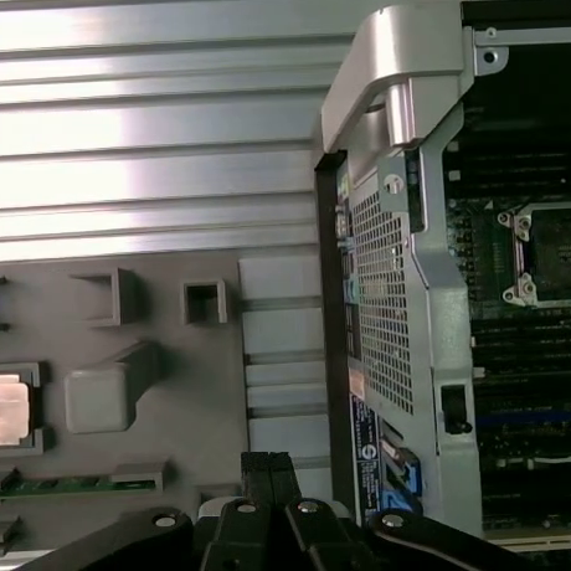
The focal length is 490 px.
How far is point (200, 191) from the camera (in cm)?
37.0
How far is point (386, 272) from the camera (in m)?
0.254
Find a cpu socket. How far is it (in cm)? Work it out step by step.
Pixel: (570, 260)
Edges: (564, 202), (569, 306)
Size in pixels = √((569 - 564)² + (306 - 202)²) = 104 px
True size ≈ 7.5 cm
Distance from the camera = focal length × true size / size in pixels = 490 × 7.5 / 104 = 35.3 cm
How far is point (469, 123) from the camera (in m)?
0.338
